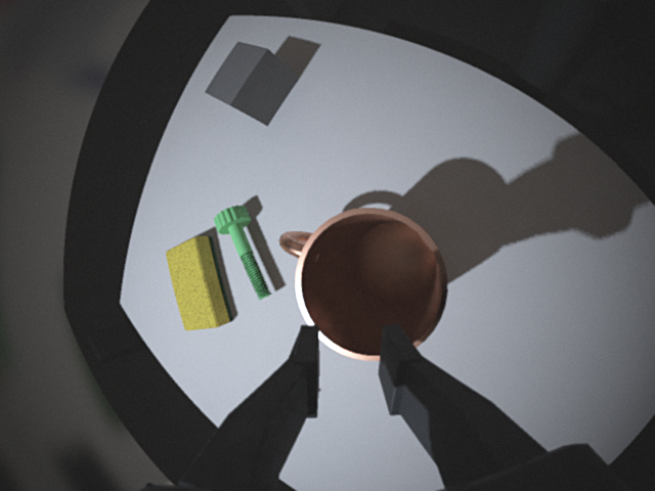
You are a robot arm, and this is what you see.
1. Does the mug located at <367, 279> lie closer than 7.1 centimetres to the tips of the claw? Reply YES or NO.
NO
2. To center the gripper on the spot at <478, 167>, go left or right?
right
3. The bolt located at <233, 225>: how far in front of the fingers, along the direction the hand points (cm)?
approximately 16.8 centimetres
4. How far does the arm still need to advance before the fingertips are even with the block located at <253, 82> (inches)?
approximately 5.5 inches
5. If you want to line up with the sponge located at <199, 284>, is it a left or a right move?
left
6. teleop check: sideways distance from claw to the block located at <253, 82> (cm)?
left 8.1 centimetres
